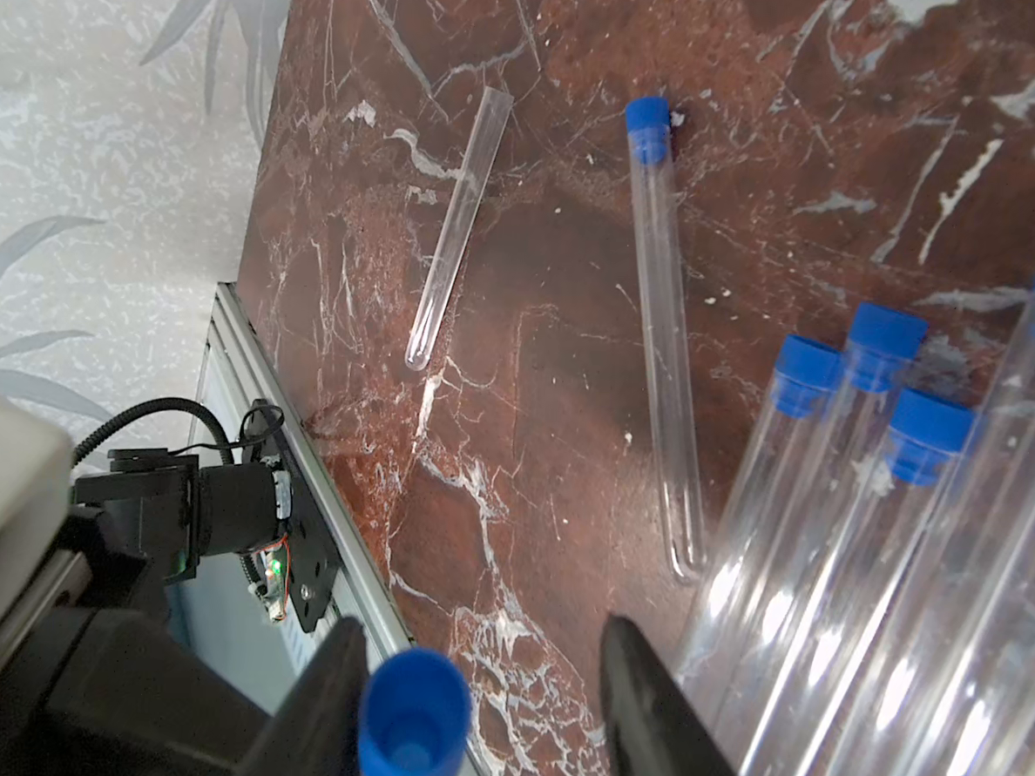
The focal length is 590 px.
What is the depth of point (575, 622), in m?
0.24
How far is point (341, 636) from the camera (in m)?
0.09
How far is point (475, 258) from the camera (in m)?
0.31
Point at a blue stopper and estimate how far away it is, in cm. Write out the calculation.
Location: (414, 705)
Opposite edges: (359, 717), (466, 739)
Apparent size = √((466 − 359)² + (739 − 717)²) = 109 px
True size ≈ 1.5 cm
Distance from the camera = focal length × true size / apparent size = 590 × 1.5 / 109 = 8.1 cm
